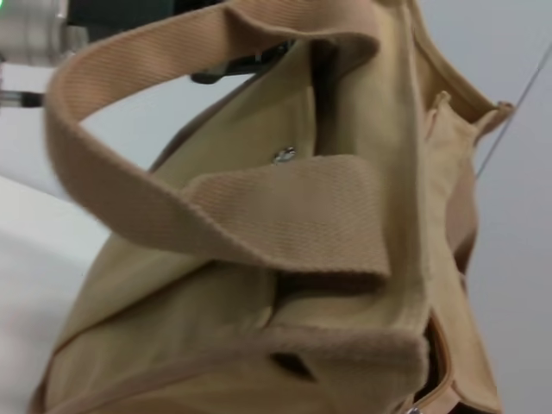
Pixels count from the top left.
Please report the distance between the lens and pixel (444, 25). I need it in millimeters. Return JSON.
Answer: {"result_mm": 682}
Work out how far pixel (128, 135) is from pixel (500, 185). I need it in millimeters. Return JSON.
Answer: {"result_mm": 497}
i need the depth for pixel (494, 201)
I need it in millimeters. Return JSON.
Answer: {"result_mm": 594}
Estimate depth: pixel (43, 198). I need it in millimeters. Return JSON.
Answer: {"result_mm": 728}
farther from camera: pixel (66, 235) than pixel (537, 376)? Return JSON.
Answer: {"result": true}
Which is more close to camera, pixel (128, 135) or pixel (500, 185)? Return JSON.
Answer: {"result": "pixel (500, 185)"}
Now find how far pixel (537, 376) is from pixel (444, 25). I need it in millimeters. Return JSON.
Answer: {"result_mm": 438}
